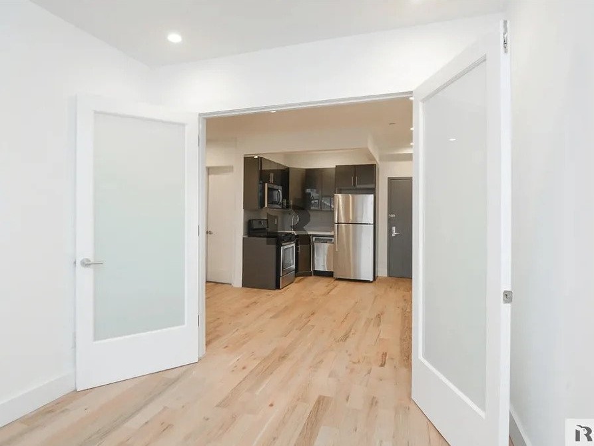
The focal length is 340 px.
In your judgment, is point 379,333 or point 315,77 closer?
point 315,77

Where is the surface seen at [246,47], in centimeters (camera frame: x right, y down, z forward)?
(-42, -142, 277)

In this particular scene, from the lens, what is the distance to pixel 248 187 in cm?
599

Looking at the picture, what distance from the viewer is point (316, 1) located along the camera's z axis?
2.17m

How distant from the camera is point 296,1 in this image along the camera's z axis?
85.1 inches

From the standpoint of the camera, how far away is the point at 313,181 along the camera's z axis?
744 centimetres

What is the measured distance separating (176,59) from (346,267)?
4.89 meters

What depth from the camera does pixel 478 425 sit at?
5.44 feet

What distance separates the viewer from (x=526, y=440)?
1.75 m

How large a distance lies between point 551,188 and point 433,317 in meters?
0.99

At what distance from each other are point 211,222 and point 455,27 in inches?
202

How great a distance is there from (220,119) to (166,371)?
3.63 m

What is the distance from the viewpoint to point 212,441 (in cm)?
187

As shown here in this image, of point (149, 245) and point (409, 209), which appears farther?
point (409, 209)

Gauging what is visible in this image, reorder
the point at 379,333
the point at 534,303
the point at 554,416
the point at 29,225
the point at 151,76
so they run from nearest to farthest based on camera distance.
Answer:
the point at 554,416, the point at 534,303, the point at 29,225, the point at 151,76, the point at 379,333

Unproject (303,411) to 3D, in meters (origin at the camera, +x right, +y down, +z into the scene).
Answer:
(0.04, 1.21, 2.21)

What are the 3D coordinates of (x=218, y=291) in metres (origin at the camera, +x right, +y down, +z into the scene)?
(-1.31, 1.14, 5.68)

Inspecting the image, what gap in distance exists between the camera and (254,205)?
5.93 m

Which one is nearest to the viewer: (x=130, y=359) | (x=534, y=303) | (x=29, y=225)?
(x=534, y=303)

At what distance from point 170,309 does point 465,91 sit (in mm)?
2591

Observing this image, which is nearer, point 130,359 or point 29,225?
point 29,225

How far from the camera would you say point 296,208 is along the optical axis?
24.1ft

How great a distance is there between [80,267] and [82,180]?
2.05ft
